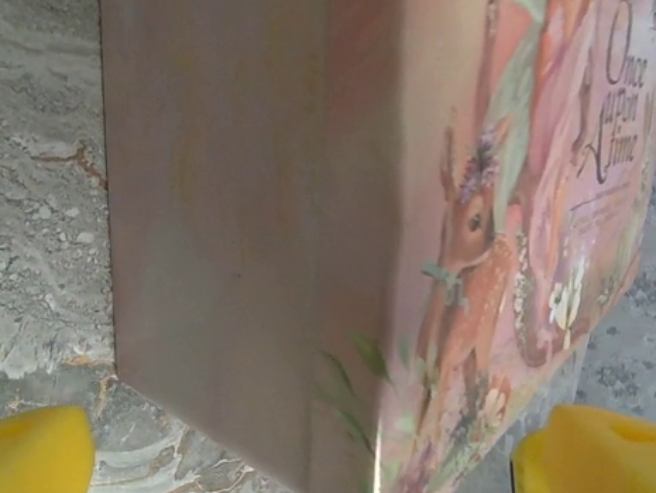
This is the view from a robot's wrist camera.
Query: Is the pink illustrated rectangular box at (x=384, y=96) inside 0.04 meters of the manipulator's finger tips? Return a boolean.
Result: false
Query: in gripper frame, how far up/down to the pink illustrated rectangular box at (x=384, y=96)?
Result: 0.054 meters up
